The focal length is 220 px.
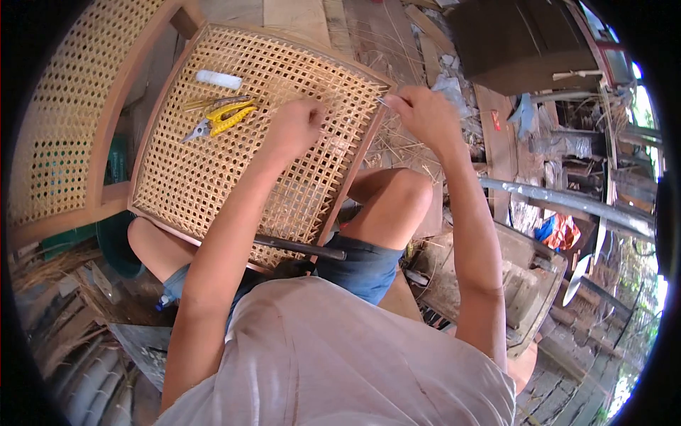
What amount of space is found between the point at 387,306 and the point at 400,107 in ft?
3.032

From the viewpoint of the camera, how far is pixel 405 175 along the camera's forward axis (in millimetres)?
435

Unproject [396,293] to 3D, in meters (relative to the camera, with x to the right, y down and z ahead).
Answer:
(0.278, 0.329, 1.023)

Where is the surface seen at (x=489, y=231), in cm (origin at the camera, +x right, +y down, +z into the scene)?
(20.8, 0.7, 25.4)

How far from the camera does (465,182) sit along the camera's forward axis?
0.816 feet

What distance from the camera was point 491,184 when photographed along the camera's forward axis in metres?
0.885

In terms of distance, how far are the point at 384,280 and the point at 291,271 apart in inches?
8.31

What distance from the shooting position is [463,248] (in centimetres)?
28.1

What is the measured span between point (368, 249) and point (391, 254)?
0.163 ft

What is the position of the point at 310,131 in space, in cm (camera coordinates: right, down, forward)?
(-4.3, -13.7, 29.2)

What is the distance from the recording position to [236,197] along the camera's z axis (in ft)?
0.842

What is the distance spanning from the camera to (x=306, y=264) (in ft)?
1.476

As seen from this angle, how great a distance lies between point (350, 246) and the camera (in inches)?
18.56

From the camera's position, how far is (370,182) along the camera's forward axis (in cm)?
54.3

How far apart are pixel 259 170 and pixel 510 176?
1.565m

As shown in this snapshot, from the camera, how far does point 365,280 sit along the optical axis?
45.9 cm

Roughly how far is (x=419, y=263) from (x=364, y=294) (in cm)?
86.9
